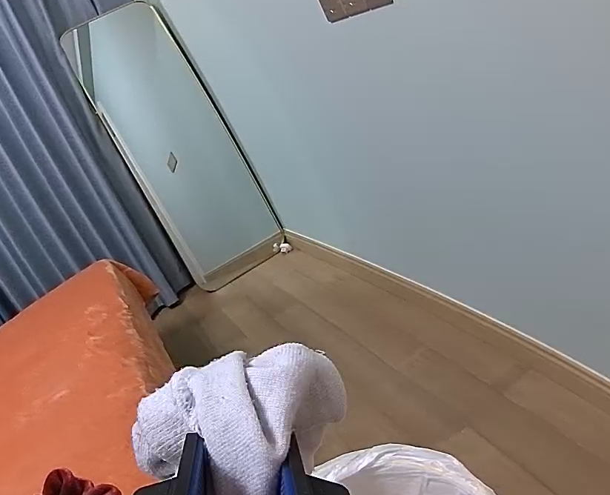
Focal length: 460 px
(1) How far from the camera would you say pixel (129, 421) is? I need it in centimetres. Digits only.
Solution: 61.3
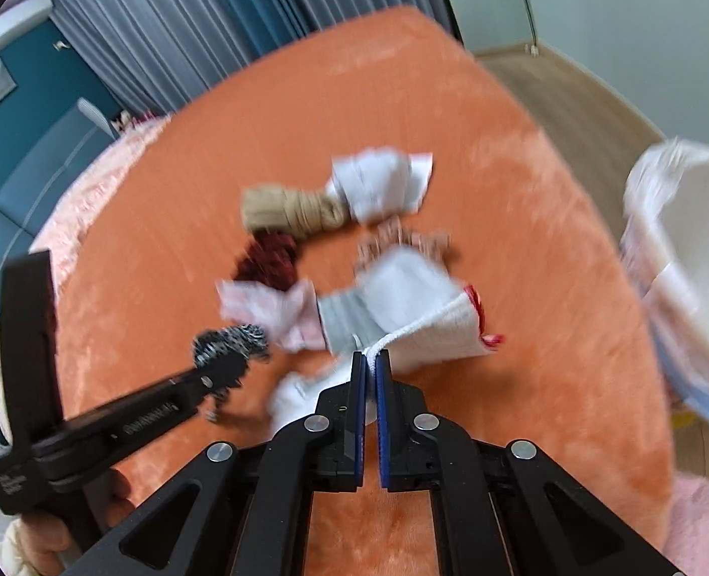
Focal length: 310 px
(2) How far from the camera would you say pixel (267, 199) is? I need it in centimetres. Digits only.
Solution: 28.6
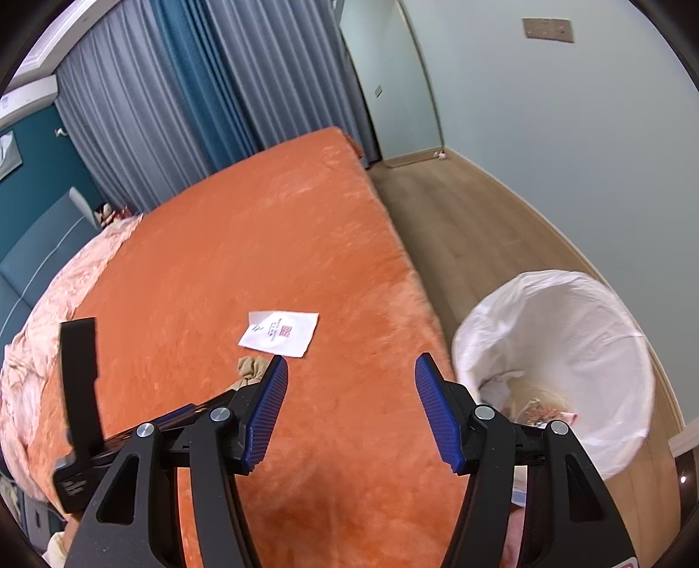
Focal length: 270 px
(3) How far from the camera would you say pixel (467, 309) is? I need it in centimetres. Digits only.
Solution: 88.6
